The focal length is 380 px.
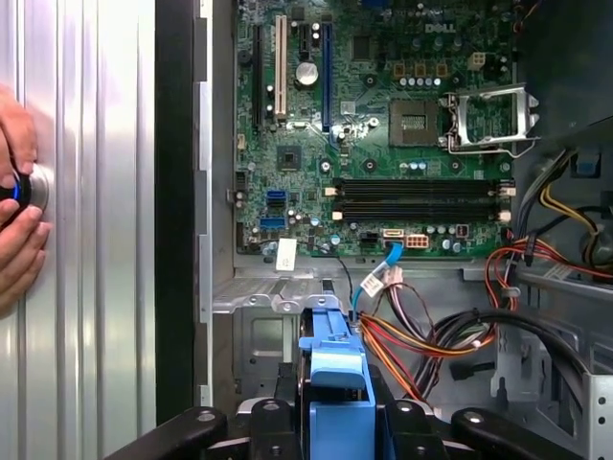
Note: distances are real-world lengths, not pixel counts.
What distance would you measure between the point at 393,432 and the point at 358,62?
31.1 cm

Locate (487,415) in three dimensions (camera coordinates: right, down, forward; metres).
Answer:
(0.051, 0.051, 0.106)

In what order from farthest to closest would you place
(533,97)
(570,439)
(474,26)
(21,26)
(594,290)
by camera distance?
(21,26) → (474,26) → (533,97) → (570,439) → (594,290)

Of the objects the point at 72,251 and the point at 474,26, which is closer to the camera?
the point at 474,26

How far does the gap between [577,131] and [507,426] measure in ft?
0.791

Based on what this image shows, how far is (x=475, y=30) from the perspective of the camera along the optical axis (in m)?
0.327

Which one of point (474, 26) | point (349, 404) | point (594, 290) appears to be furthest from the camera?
point (474, 26)

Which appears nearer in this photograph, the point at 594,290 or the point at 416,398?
the point at 594,290

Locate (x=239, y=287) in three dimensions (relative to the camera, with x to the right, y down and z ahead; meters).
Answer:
(-0.048, 0.038, 0.275)

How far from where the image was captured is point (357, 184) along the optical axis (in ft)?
1.080

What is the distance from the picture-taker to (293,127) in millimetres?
336

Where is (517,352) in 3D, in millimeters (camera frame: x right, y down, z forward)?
(164, 91, 292)

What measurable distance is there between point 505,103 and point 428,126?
7.0 cm

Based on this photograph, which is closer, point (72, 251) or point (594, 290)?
point (594, 290)

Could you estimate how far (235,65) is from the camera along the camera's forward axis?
0.336 meters

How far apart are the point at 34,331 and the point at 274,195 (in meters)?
0.274

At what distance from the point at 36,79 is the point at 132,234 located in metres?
0.176

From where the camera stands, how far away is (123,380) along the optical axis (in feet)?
1.199

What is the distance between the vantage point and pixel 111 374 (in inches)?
14.40

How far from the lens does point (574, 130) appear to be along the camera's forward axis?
0.262 m

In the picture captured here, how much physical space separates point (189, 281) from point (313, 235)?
0.165 metres

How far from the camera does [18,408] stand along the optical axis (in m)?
0.369

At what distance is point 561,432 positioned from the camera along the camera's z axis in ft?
0.859
